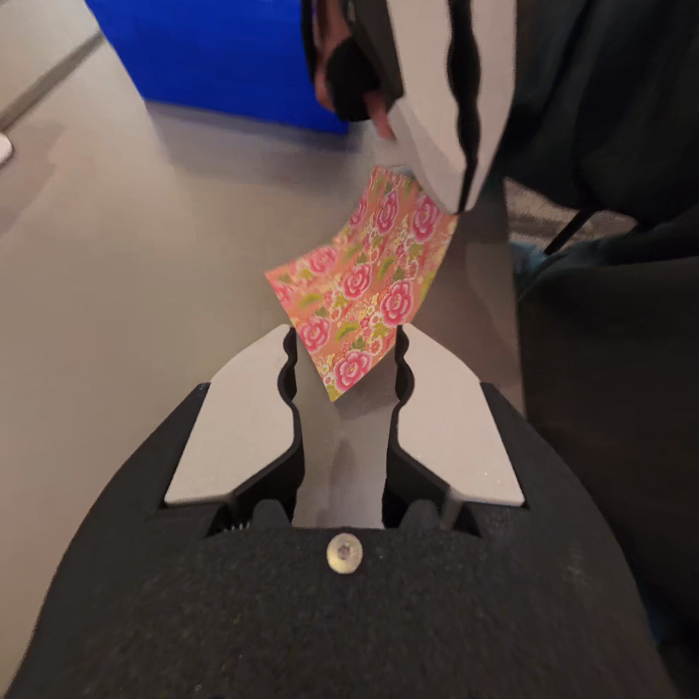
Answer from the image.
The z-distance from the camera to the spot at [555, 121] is 27.2 centimeters.
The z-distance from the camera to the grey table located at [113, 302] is 25.8 centimeters.
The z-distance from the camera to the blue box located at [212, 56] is 31.9 centimeters.
